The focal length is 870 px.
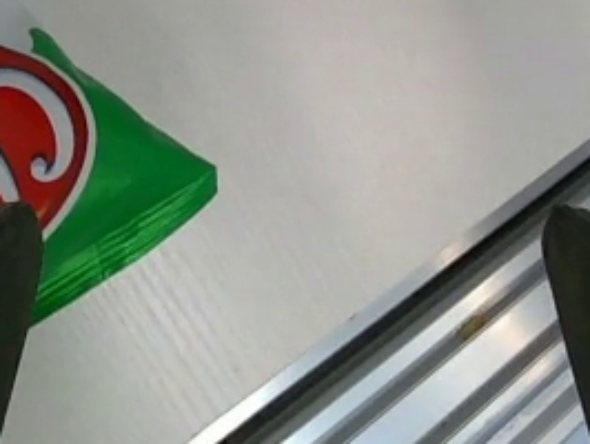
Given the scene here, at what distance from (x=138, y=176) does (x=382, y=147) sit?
0.443ft

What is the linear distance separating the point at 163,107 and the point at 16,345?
211mm

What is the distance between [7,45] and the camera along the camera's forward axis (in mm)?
258

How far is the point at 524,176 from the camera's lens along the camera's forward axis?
417mm

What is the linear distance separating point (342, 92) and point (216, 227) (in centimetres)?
8.2

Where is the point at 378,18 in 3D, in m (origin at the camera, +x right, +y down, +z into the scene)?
(0.038, -0.092, 0.382)

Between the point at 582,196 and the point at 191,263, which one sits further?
the point at 582,196

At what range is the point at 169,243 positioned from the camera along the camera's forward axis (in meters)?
0.344

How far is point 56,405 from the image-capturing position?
1.074 ft

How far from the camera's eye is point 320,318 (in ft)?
1.220

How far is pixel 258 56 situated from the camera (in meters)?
0.359

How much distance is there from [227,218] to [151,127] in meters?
0.070

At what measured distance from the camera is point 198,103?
0.348 meters

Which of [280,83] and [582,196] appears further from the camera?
[582,196]

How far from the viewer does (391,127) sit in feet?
1.264

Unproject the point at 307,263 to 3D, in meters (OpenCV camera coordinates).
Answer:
(0.005, 0.016, 0.369)

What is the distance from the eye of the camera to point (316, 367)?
0.373m

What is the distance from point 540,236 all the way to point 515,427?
0.293 feet

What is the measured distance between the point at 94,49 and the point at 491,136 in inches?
7.47

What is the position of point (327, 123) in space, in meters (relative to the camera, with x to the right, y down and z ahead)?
(0.014, -0.043, 0.372)
